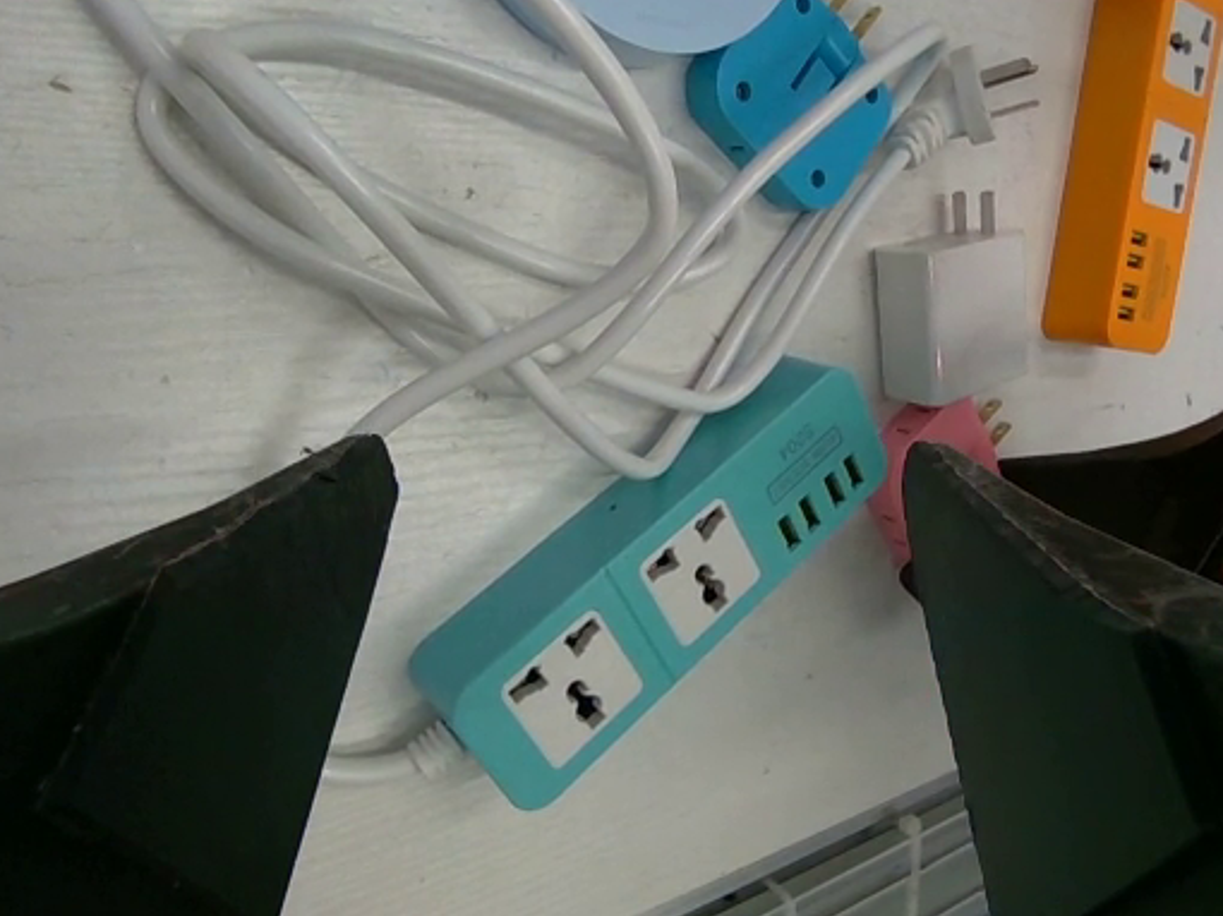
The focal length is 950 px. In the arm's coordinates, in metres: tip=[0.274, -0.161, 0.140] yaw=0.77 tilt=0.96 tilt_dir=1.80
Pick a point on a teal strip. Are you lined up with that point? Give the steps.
Teal strip: pixel (648, 588)
Going straight down, the gripper lands at: (437, 396)
Gap right in the image: about 0.065 m
Gap up in the image: about -0.061 m
Image right, in the arm's axes = (cos(yaw), sin(yaw)) = (cos(0.77), sin(0.77)) = (0.718, 0.696)
Image up, in the arm's axes = (-sin(yaw), cos(yaw)) = (-0.696, 0.718)
Move = gap right * image right + gap up * image up = 0.065 * (0.718, 0.696) + (-0.061) * (-0.696, 0.718) = (0.089, 0.001) m
New position = tip + move = (0.274, -0.161) + (0.089, 0.001) = (0.363, -0.160) m
Distance to move = sqrt(0.089^2 + 0.001^2) = 0.089 m
Lined up (within 0.02 m)? 0.089 >= 0.02, so no
